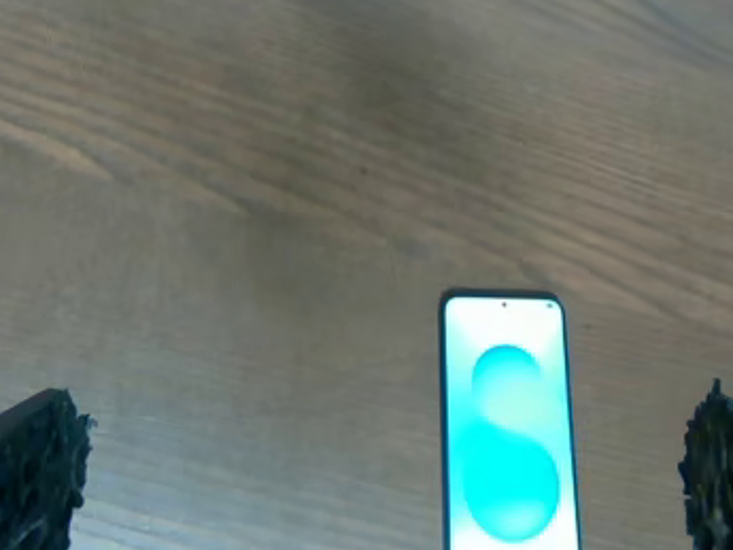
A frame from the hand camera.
L/R offset from the jaws to the phone located at [510, 514]	right: 6.4 cm
remaining stroke from fingertips to the phone located at [510, 514]	18.2 cm
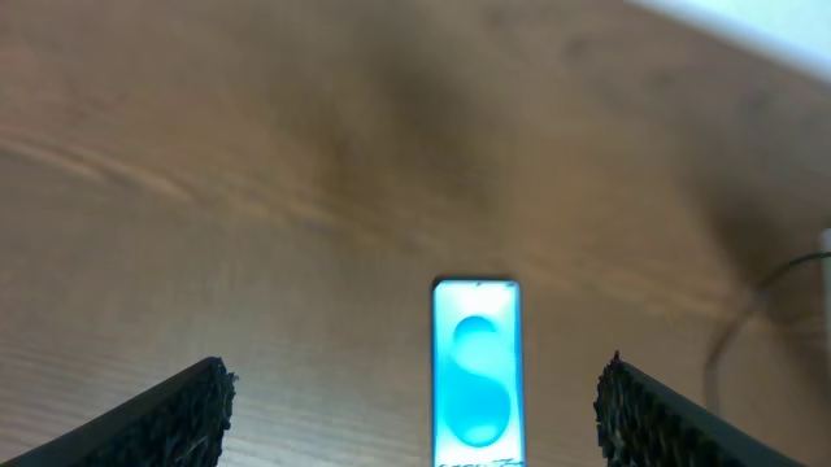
L/R offset from the jaws to the phone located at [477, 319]	right: 4.8 cm
remaining stroke from fingertips to the phone	21.0 cm
